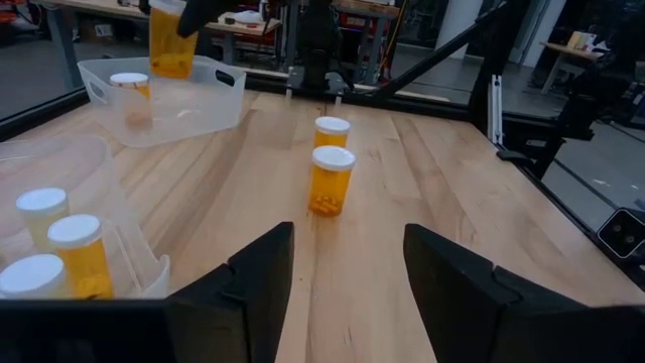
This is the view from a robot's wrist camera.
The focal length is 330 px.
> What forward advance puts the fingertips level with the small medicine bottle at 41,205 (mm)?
99 mm
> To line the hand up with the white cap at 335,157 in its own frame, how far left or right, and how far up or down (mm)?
Left 1 mm / down 32 mm
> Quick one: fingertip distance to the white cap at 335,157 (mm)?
228 mm
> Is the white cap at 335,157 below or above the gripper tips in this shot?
Above
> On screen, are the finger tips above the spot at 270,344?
Yes
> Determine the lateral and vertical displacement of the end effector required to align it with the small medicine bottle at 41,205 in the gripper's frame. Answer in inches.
Left 7.8 in / down 1.2 in
